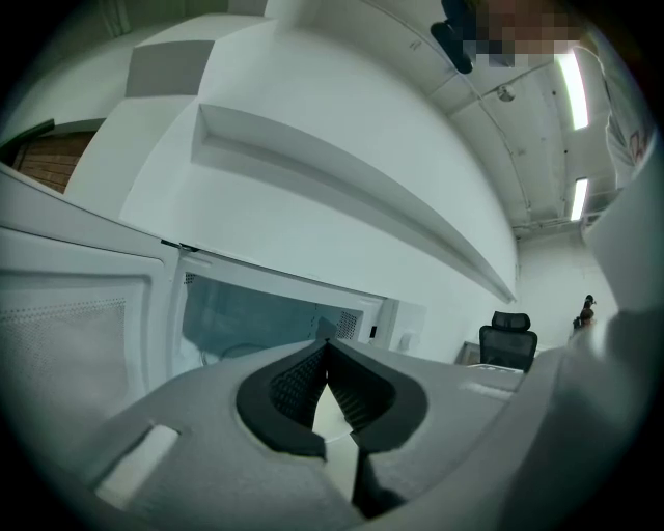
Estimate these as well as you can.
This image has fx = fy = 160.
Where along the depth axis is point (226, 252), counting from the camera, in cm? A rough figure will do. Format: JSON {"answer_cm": 48}
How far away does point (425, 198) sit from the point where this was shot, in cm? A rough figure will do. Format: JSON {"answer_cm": 66}
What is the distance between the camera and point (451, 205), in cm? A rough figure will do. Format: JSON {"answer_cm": 77}
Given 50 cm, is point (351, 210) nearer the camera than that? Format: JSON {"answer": false}
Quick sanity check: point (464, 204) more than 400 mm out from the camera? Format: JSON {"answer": true}
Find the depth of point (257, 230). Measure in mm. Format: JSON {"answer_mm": 521}
